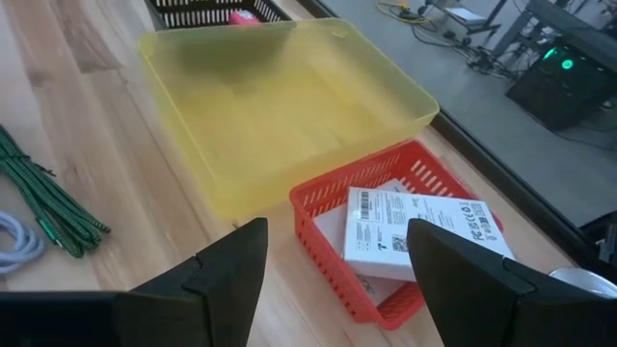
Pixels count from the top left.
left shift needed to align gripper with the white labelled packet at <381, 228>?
No.
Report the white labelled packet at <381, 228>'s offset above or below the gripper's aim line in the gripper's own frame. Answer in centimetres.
6.3 down
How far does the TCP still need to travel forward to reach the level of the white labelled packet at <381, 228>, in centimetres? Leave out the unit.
10.7
